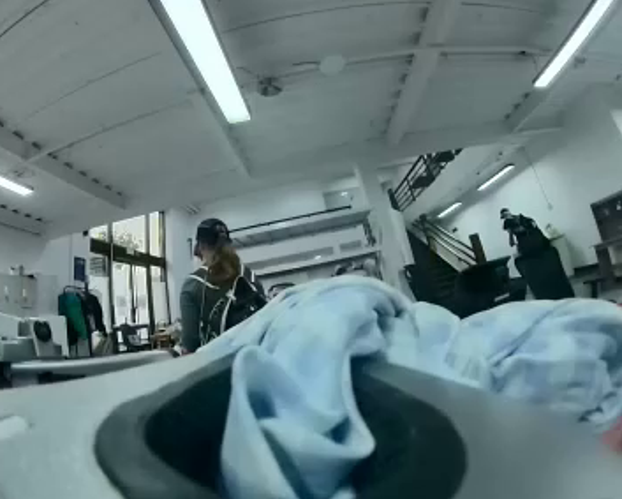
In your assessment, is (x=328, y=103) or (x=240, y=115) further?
(x=328, y=103)

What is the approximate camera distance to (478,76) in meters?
2.39

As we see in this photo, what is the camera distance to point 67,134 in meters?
1.86

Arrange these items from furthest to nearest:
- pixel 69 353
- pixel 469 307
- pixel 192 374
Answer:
pixel 69 353 → pixel 469 307 → pixel 192 374

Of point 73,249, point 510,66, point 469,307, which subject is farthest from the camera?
point 73,249

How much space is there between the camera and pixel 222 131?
7.792 feet

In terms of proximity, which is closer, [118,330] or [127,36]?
[127,36]

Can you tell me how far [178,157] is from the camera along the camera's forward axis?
9.254 feet

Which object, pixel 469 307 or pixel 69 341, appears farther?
pixel 69 341

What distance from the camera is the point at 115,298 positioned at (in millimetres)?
4922

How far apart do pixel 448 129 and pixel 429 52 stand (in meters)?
1.91

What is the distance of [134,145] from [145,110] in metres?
0.60

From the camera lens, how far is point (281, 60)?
1865 mm

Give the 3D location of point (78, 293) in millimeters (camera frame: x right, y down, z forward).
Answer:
(-4200, 920, 3831)

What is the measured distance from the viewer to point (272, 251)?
10.804 ft

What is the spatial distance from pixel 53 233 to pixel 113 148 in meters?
2.65

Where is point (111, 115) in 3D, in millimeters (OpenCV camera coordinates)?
(-1828, -1207, 1863)

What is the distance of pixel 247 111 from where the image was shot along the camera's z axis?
191.6cm

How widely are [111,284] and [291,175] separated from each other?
15.546ft

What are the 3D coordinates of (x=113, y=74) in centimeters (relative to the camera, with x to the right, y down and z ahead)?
(-152.8, -133.8, 147.3)

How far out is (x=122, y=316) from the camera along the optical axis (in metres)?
4.91

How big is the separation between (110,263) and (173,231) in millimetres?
1776

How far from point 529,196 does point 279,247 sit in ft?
14.98
